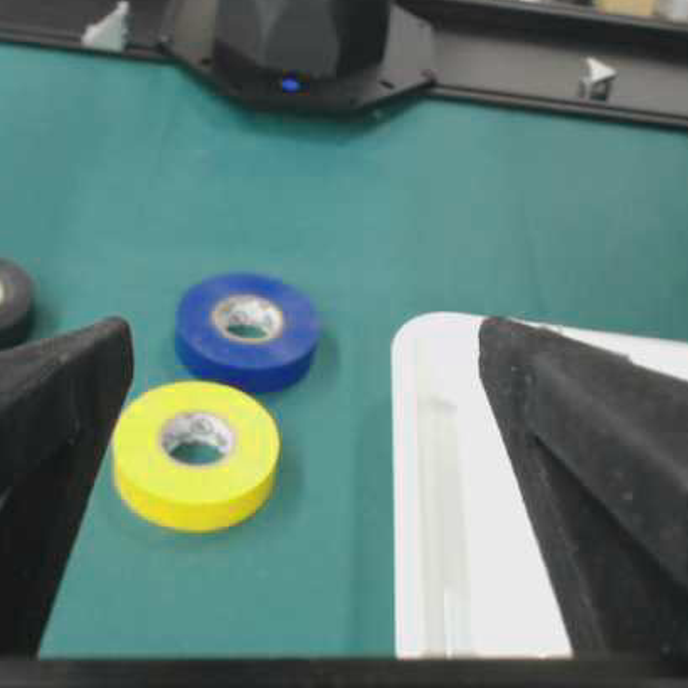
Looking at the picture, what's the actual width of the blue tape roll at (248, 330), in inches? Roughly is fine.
3 in
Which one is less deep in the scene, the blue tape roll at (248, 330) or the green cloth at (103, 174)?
the blue tape roll
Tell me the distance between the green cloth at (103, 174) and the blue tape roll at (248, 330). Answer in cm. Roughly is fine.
16 cm
